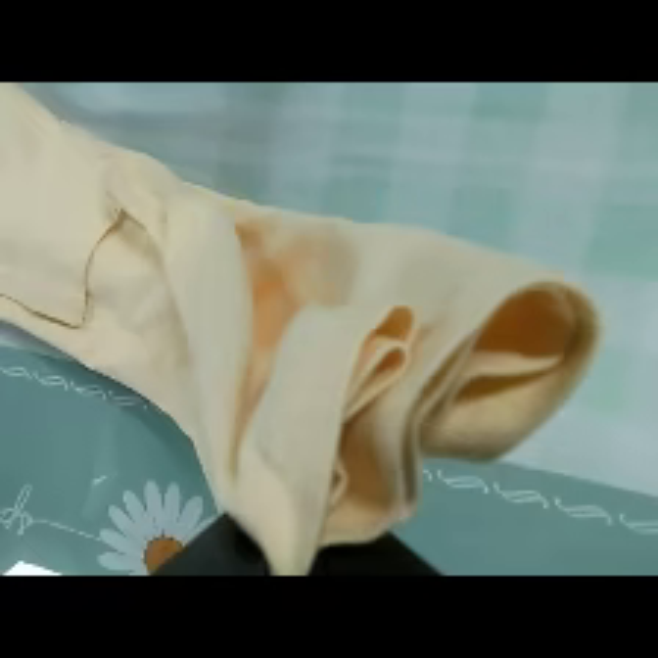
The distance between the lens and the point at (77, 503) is 525 mm.
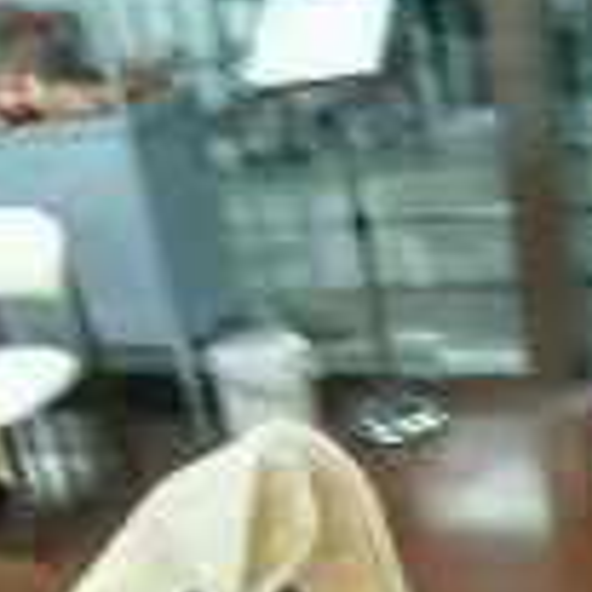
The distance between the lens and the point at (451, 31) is 3357 mm.
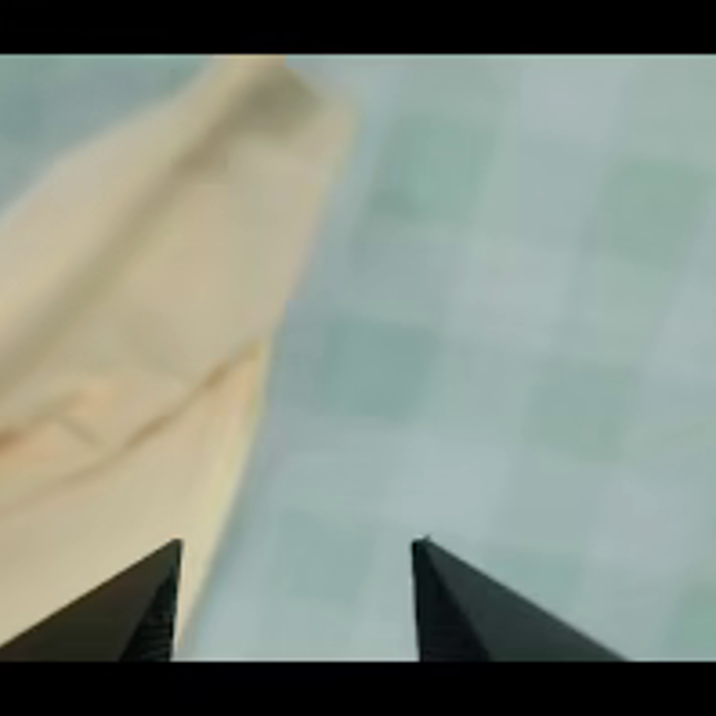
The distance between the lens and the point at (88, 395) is 314 mm.
